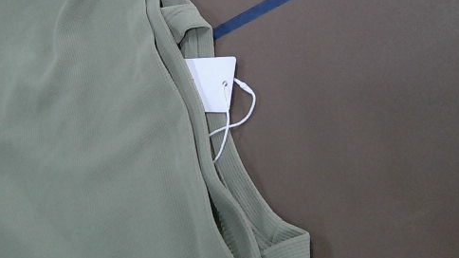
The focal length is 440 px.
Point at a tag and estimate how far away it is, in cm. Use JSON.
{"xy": [210, 71], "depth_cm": 31.3}
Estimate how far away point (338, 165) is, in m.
0.25
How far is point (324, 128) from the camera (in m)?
0.26
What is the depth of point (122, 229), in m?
0.31
